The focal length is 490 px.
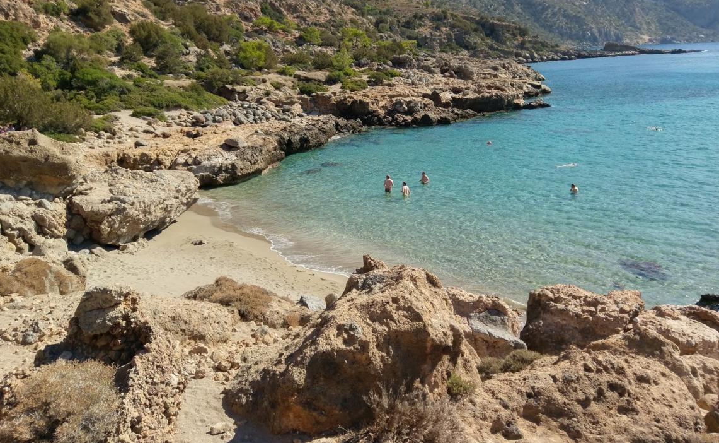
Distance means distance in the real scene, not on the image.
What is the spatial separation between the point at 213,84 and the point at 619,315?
108ft

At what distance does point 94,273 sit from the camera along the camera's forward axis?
1060cm

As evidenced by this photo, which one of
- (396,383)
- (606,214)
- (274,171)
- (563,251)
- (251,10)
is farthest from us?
(251,10)

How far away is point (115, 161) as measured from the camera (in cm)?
1951

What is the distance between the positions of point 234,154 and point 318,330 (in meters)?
18.3

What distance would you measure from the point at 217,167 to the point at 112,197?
820 cm

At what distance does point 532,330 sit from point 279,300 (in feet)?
14.2

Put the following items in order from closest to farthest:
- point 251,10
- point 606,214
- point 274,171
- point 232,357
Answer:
point 232,357, point 606,214, point 274,171, point 251,10

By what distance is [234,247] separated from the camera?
45.5 ft

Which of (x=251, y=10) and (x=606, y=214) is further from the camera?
(x=251, y=10)

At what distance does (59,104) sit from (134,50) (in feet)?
56.7

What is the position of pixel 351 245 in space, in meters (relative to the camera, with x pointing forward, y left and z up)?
(14.22, 0.22, -0.71)

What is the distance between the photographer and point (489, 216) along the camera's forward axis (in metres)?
16.1

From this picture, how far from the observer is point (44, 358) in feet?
16.0

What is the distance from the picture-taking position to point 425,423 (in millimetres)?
4129

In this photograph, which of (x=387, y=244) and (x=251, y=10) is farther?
(x=251, y=10)

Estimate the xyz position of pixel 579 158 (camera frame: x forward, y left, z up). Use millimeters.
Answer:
(24102, -10880, 3135)

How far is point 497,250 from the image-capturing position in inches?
521

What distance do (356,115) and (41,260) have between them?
29829 millimetres

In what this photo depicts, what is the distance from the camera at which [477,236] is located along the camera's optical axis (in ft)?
46.9

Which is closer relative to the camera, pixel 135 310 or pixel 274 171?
pixel 135 310

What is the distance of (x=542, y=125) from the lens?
34729 mm

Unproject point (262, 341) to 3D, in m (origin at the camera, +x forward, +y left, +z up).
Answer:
(6.67, 1.33, -1.64)
